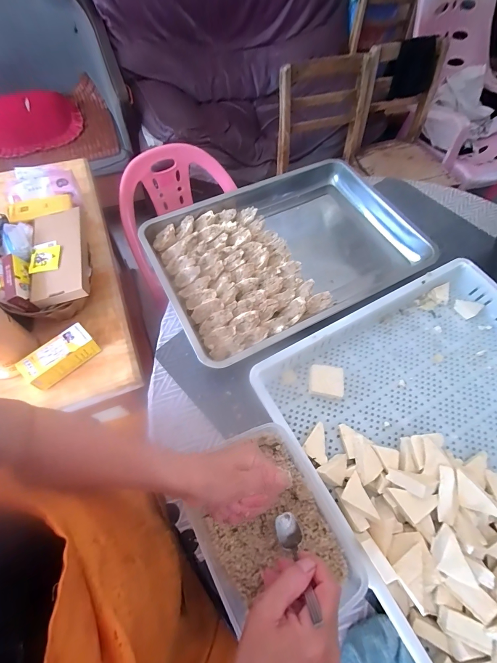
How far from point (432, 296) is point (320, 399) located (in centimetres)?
30.3

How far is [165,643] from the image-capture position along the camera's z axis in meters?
0.311

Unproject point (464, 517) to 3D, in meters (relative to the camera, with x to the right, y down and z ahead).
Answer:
(0.261, 0.224, 0.366)

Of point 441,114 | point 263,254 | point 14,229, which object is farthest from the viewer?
point 441,114

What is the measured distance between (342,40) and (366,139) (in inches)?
18.71

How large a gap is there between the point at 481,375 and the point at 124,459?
55.5 centimetres

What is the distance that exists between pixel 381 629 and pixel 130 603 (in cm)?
27.8

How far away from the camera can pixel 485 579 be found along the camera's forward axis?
1.112 feet

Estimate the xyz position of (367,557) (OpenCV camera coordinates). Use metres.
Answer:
(0.135, 0.256, 0.344)

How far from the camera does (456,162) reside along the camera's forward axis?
1391 millimetres

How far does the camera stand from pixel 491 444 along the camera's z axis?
0.458m

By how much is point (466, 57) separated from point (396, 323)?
66.02 inches

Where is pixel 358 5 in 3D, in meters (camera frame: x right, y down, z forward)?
(0.467, -1.389, 1.292)

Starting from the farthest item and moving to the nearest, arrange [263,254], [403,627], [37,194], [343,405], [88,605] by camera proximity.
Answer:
[37,194]
[263,254]
[343,405]
[403,627]
[88,605]

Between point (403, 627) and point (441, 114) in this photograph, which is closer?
point (403, 627)

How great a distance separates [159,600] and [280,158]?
1.335m

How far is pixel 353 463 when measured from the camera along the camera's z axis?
0.435 meters

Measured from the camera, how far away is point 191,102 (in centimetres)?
134.6

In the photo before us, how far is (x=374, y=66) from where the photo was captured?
3.487ft

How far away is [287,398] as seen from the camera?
0.484m

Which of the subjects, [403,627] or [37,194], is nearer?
[403,627]

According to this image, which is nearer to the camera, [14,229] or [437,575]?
[437,575]

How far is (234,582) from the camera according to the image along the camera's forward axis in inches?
13.92
